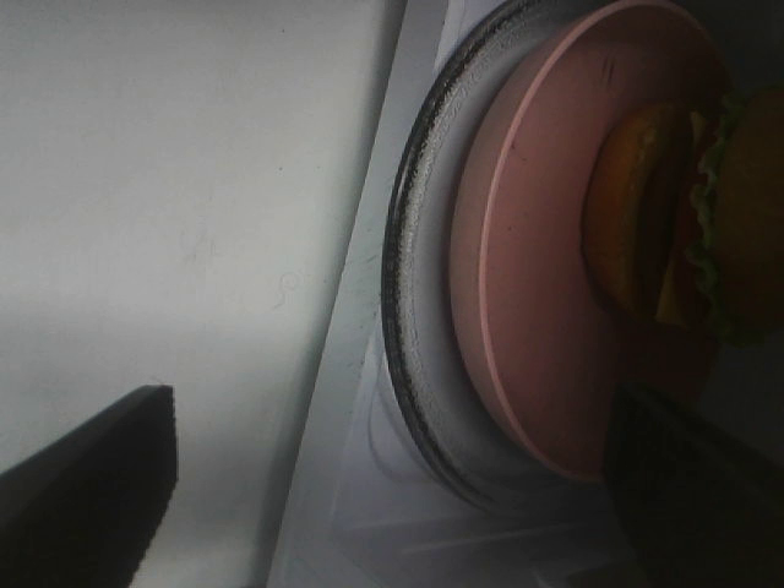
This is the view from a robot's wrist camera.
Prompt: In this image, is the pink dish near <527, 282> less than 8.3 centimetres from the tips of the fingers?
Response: no

